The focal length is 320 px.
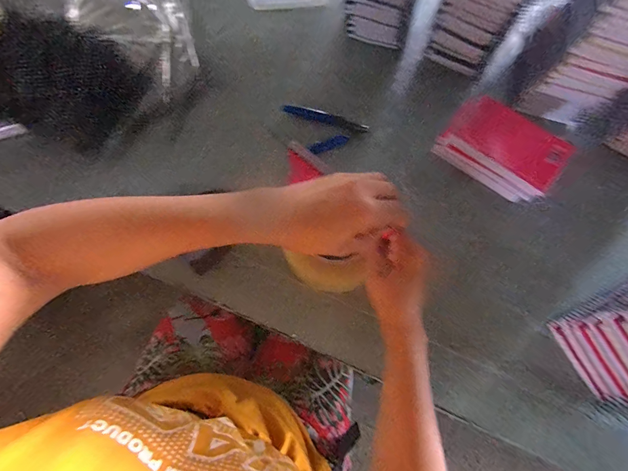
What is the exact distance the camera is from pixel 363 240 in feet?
0.859

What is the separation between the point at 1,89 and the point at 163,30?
0.247 m

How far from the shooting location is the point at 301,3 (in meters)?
0.562

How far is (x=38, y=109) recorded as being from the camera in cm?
44.7

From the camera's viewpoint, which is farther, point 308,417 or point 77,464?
point 308,417

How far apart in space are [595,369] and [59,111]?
2.486 feet

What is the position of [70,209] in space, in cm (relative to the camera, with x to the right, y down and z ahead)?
(-18.7, -2.0, 24.4)

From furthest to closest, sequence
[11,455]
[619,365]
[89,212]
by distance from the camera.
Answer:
[619,365], [89,212], [11,455]

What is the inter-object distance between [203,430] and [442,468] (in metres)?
0.209

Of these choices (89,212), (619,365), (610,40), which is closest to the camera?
(89,212)

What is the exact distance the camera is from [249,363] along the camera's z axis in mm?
510

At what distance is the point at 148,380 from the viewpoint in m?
0.480

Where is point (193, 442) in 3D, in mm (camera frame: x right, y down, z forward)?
(-90, 156, 239)

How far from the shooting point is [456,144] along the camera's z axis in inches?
16.50

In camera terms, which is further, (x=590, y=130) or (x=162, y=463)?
(x=590, y=130)

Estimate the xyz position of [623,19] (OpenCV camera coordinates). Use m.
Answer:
(0.329, -0.229, 0.337)

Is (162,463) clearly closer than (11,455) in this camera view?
No

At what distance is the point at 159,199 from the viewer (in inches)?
10.03

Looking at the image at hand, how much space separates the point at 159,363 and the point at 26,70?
1.488ft

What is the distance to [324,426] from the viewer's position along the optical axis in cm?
47.0

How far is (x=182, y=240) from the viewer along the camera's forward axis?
25.7 cm

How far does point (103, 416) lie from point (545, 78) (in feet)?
1.934

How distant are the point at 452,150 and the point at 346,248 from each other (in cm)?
25.8
